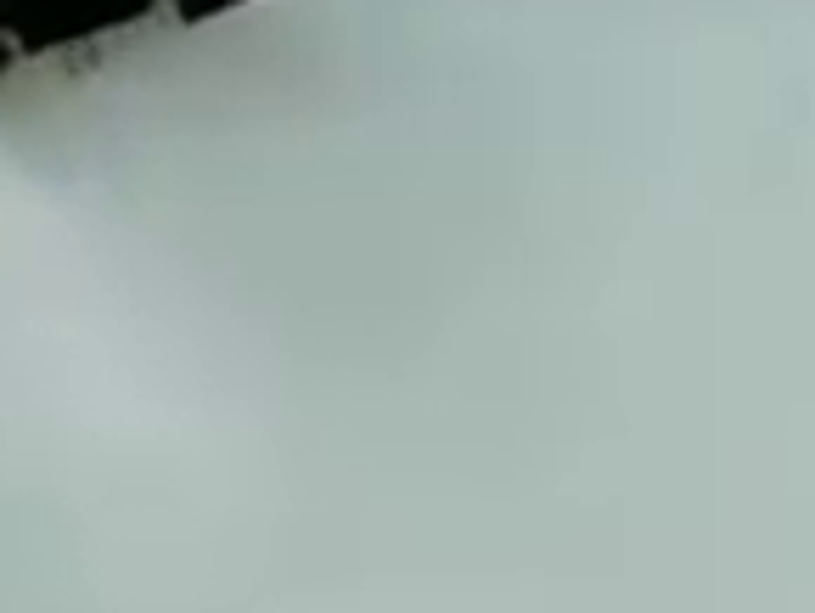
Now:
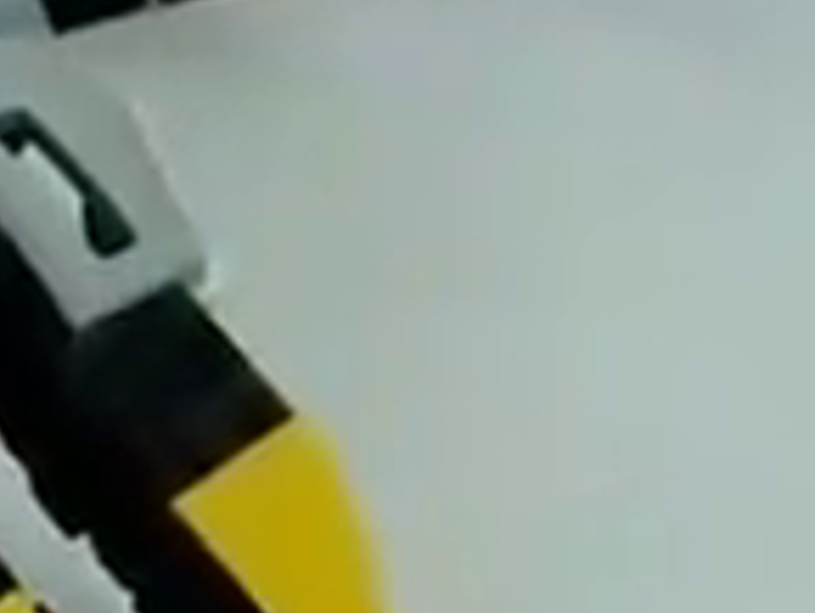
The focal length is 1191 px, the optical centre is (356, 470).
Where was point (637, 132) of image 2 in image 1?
[735, 96]
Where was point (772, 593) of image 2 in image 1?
out of view
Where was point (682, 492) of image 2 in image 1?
out of view
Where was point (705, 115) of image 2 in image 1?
[798, 66]
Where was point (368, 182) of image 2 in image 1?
[472, 195]
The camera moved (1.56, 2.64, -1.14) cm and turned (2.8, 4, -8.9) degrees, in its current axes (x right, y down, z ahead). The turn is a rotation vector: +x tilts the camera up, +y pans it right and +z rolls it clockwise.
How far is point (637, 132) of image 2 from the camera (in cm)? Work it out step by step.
In image 1: (735, 96)
Lens distortion: too large to triangulate
Depth by eye ≈ 34.0 cm
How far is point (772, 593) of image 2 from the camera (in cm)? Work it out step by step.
In image 1: out of view, so can't triangulate
Depth by eye ≈ 18.0 cm
